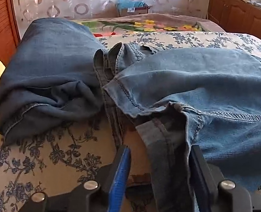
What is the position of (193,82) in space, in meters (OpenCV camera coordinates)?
(0.066, -0.025, 0.181)

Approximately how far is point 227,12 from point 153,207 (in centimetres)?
218.0

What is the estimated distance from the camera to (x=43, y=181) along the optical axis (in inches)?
6.80

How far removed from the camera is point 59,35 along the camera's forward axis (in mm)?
310

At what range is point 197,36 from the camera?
0.435 meters

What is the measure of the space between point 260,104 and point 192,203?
0.157m

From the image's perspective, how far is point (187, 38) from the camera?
0.419 metres

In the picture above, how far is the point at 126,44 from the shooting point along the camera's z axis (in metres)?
0.232

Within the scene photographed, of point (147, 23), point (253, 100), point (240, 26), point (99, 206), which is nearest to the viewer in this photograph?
point (99, 206)

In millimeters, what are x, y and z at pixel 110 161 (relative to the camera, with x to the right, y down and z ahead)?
(-23, 60, 192)

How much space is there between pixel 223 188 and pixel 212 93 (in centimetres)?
13.1

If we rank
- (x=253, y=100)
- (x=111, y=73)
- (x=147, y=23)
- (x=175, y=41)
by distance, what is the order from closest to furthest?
1. (x=253, y=100)
2. (x=111, y=73)
3. (x=175, y=41)
4. (x=147, y=23)

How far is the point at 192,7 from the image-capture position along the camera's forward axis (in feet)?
6.360

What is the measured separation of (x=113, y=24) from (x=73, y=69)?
1.090 meters

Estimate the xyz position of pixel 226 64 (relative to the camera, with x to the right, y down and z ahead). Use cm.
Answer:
(14.3, -6.3, 24.3)

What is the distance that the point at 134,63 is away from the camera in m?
0.209

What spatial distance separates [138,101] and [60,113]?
97 mm

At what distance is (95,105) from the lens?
215 millimetres

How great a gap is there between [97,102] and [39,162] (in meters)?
0.102

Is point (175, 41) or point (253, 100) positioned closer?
point (253, 100)

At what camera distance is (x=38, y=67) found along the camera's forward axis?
0.240 metres

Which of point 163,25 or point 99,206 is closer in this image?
point 99,206
